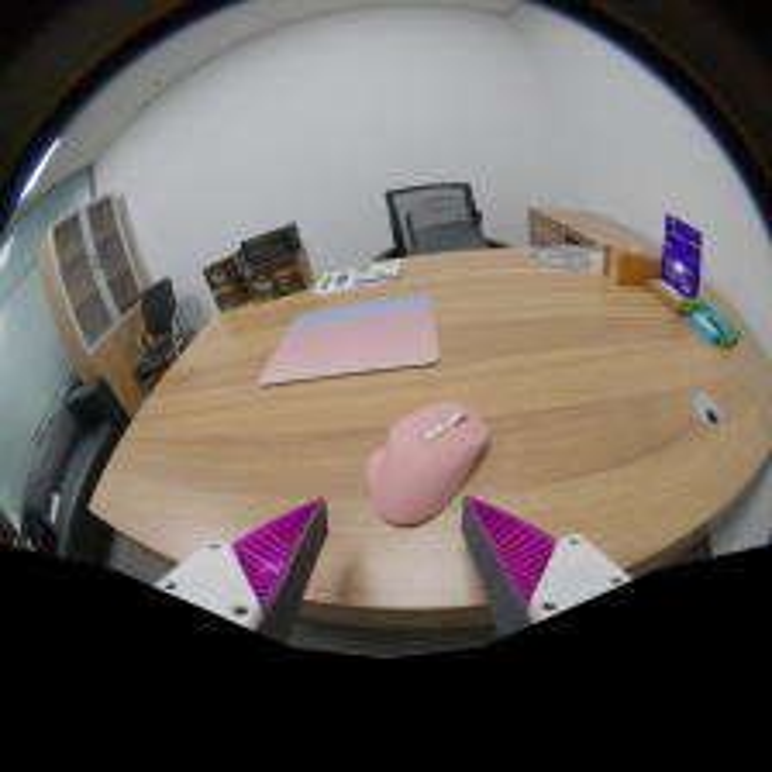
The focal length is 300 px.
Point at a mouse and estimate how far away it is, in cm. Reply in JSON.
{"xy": [429, 453], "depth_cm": 23.1}
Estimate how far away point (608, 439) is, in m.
0.234
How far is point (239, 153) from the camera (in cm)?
130.8
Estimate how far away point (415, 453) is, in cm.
23.1
